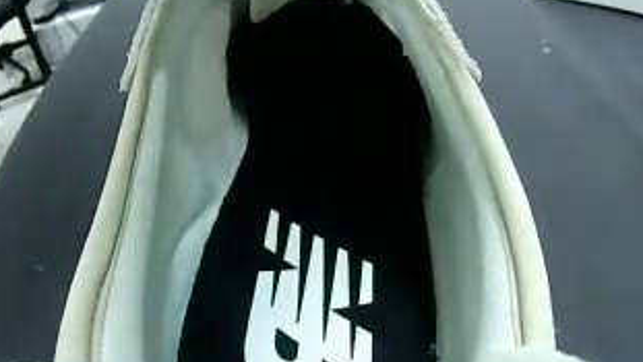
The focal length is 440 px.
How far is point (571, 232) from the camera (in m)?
0.162
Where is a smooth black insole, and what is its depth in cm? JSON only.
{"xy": [309, 327], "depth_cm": 10.0}
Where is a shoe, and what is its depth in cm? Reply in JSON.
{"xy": [282, 259], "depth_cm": 11.1}
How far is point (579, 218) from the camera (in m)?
0.167
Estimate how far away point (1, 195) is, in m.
0.185
